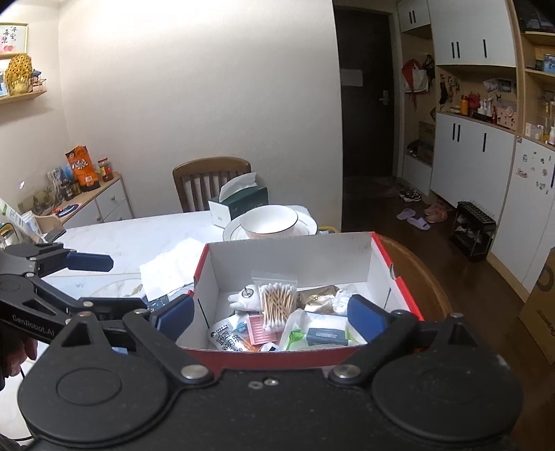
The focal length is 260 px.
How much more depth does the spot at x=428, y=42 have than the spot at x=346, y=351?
1.65 m
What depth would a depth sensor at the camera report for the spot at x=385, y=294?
0.34 m
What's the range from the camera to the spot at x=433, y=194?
2.27 m
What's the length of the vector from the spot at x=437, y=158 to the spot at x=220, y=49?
2.08 m
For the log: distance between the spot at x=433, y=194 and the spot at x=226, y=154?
2.12 m
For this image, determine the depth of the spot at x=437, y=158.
2.01 m
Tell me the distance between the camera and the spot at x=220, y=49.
1.03 m
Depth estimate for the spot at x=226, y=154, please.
1.33 m
